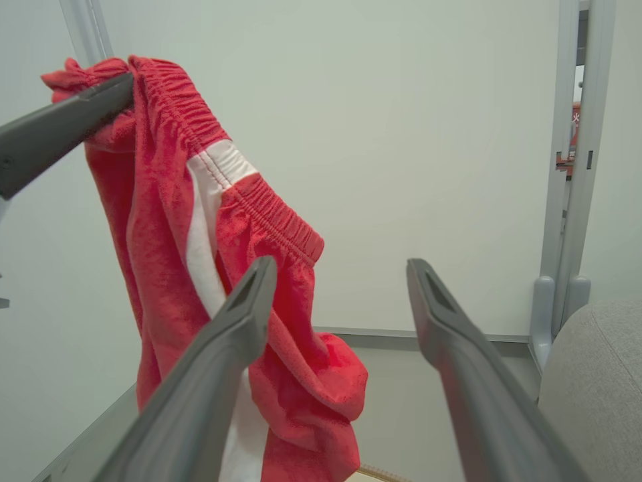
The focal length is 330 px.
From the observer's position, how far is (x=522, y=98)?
0.58 meters

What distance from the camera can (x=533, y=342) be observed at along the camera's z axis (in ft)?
2.31

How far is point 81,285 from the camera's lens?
0.68 metres

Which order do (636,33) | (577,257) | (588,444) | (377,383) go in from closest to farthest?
(588,444) < (636,33) < (577,257) < (377,383)

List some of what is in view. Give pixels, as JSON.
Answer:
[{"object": "shorts", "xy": [183, 221]}]

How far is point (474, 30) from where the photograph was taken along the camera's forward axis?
0.57 meters

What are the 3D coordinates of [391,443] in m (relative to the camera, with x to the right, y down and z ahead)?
(0.139, 0.397, 0.635)

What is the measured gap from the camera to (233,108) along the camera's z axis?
0.75m

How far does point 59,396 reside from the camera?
24.98 inches

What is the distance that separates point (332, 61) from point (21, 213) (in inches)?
25.44

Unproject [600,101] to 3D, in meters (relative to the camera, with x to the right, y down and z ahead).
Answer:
(0.496, -0.247, 0.548)

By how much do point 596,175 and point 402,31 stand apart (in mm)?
454

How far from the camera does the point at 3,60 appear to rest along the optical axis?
538 mm

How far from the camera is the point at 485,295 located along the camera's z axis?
2.408ft

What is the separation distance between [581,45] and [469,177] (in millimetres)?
285

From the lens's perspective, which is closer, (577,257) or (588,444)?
(588,444)

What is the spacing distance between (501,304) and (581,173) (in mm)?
314

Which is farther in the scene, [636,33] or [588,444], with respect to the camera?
[636,33]
